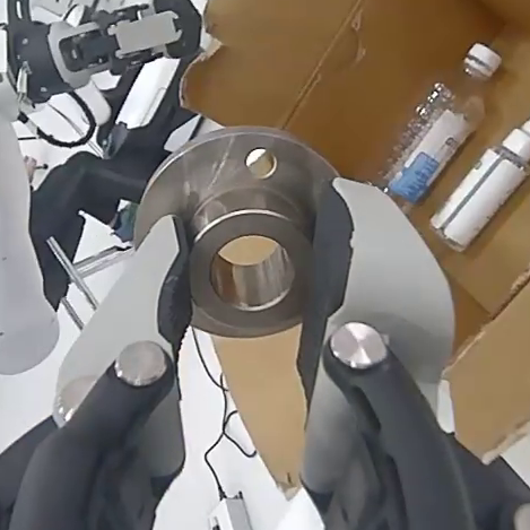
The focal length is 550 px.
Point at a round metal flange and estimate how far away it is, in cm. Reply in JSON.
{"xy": [243, 189], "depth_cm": 12.8}
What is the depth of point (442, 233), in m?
0.50
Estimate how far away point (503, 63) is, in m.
0.53
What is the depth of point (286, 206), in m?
0.12
